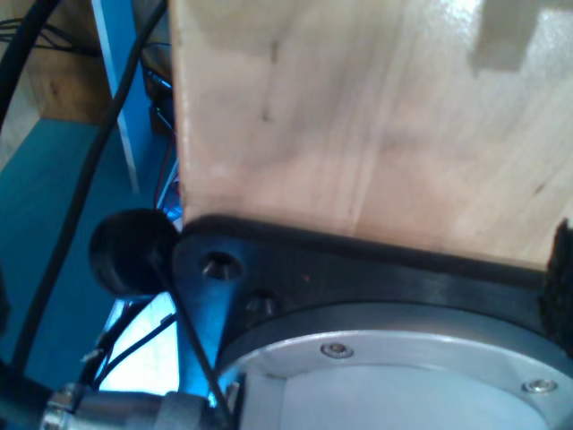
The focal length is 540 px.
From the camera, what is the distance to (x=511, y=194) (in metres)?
0.110

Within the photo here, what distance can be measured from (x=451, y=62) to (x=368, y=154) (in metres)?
0.024

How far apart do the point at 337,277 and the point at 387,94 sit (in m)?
0.047

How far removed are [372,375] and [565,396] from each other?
53 millimetres

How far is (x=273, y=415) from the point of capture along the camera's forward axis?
14.6cm

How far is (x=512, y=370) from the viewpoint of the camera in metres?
0.140

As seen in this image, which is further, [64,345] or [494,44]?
[64,345]

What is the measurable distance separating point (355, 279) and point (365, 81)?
0.049 m

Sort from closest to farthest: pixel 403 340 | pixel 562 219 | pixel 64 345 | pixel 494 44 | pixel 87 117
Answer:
1. pixel 494 44
2. pixel 562 219
3. pixel 403 340
4. pixel 64 345
5. pixel 87 117

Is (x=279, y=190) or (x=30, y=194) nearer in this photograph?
(x=279, y=190)

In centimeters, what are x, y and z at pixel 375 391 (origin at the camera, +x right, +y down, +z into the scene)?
(2.3, 4.3, 13.6)

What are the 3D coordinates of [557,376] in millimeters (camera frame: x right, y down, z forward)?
(69, 40, 140)

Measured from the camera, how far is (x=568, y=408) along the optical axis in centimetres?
15.1

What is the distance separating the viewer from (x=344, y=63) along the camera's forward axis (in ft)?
0.311

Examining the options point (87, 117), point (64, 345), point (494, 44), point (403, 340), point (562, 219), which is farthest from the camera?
point (87, 117)

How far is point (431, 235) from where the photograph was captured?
0.121 metres

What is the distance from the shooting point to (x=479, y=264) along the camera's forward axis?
4.89 inches

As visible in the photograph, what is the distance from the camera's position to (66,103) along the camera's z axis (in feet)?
2.971

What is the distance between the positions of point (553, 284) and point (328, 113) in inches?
2.75

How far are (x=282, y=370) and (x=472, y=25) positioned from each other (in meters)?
0.102

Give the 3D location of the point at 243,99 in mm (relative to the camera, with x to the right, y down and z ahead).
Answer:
(-8, -22, 102)

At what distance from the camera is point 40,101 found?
35.78 inches
